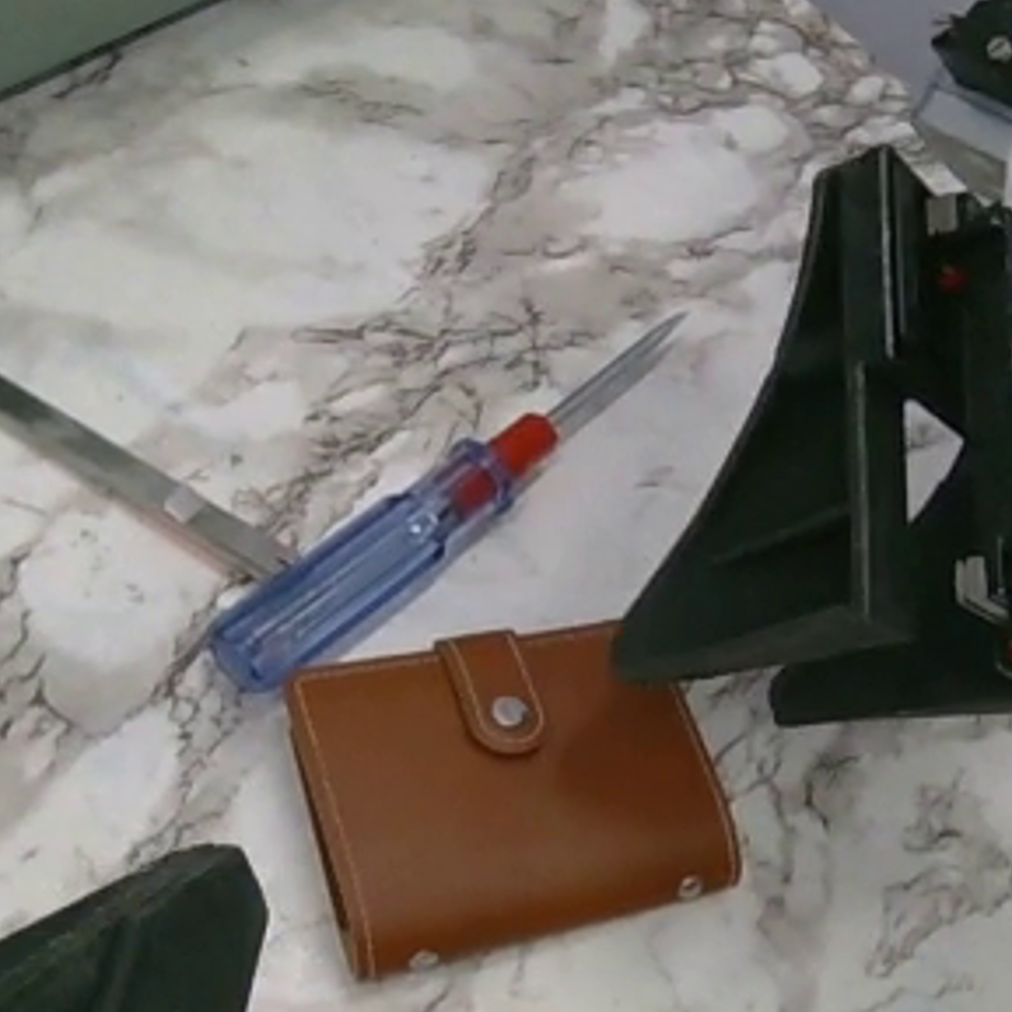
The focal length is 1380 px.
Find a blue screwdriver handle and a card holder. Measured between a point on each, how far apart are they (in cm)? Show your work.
Blue screwdriver handle: at (386, 555), depth ≈ 36.4 cm
Card holder: at (502, 793), depth ≈ 34.4 cm
Offset in the image plane ≈ 7.0 cm
Depth offset = 36.4 - 34.4 = 2.0 cm
Straight-line distance = √(offset in the image plane² + depth offset²) = √(7.0² + 2.0²) = 7.3 cm
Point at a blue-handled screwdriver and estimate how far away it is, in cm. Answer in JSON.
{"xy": [316, 600], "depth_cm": 35.2}
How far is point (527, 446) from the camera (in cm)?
39.5
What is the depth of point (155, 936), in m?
0.13
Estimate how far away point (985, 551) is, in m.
0.28
